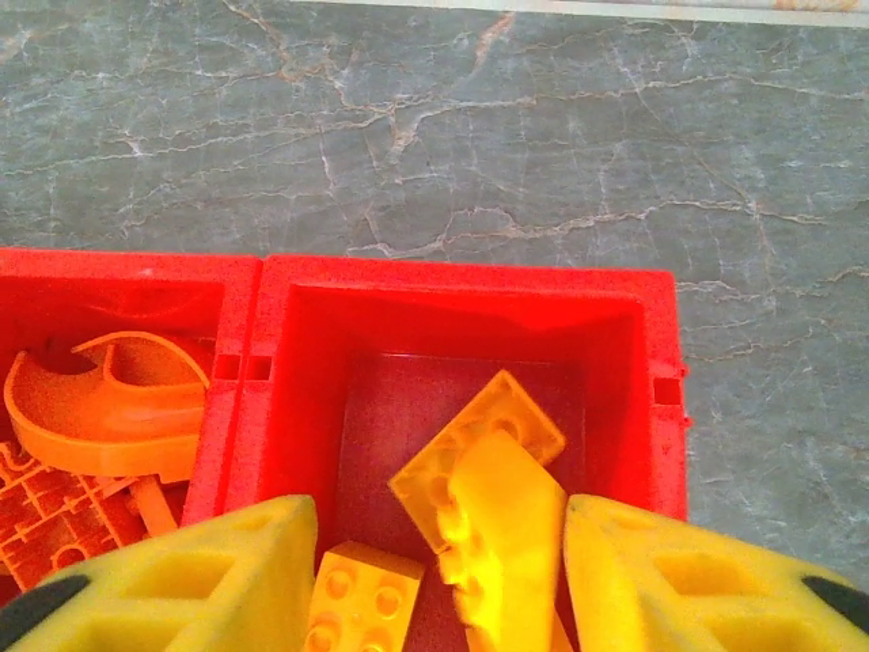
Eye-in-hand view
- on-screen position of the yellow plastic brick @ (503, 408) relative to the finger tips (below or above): above
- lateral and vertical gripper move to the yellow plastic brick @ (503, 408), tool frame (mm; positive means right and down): [20, 28]
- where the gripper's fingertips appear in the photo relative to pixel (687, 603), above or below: above
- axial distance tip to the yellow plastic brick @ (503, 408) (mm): 74
